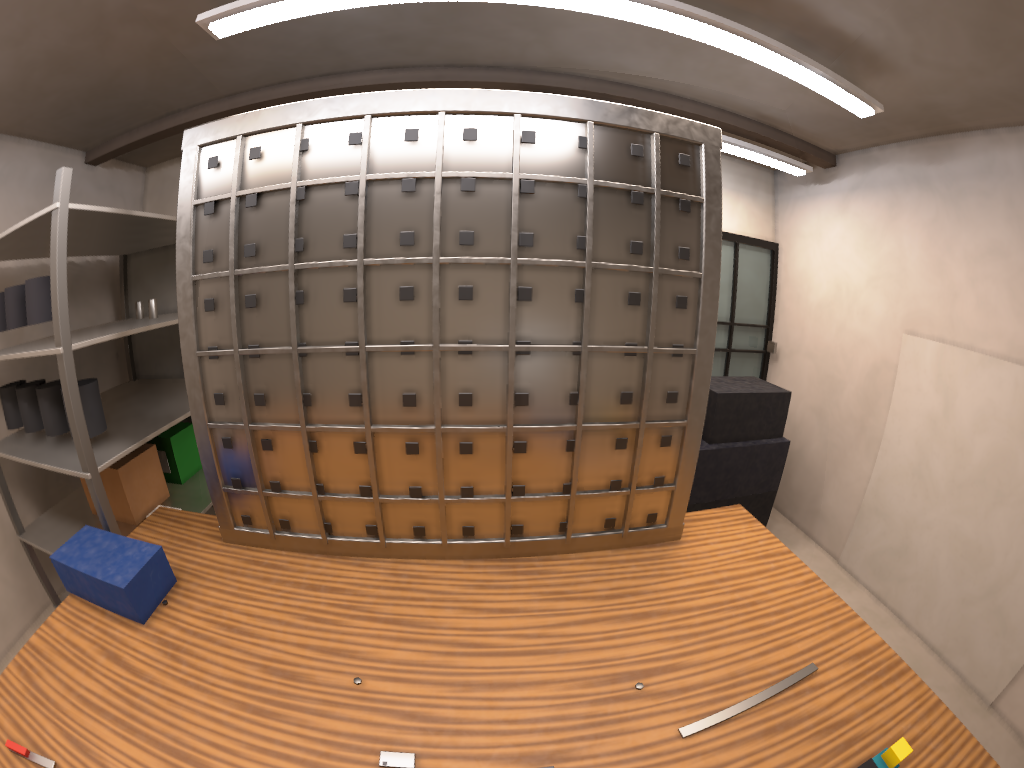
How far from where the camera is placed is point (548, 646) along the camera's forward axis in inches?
43.22

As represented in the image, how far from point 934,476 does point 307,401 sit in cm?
340.0

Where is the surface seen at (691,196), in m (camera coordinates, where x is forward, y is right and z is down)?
(1.262, 0.651, -0.681)

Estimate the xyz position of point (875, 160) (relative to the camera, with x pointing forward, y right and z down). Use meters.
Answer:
(1.743, 2.614, -1.607)

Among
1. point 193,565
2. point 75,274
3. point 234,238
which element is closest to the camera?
point 234,238

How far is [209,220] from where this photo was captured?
3.644 ft

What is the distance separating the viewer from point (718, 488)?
2.437m

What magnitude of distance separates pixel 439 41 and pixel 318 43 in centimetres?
62.4

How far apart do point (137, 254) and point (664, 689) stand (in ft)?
13.629

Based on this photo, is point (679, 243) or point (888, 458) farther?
point (888, 458)

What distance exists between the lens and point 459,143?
1166 mm

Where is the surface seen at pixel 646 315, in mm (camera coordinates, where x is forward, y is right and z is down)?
(1383, 482, -246)

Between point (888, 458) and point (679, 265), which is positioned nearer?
point (679, 265)

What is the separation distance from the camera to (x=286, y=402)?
1318 millimetres

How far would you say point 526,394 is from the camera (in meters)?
1.388

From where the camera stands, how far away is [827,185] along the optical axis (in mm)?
2292

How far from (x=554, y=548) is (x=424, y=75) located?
2524mm

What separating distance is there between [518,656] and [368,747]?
0.539 metres

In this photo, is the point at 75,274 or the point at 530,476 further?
the point at 75,274

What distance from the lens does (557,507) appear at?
1541 millimetres

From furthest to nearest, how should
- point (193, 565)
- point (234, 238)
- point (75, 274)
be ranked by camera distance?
point (75, 274)
point (193, 565)
point (234, 238)

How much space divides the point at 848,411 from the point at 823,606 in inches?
76.75

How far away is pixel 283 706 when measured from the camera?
75.0cm
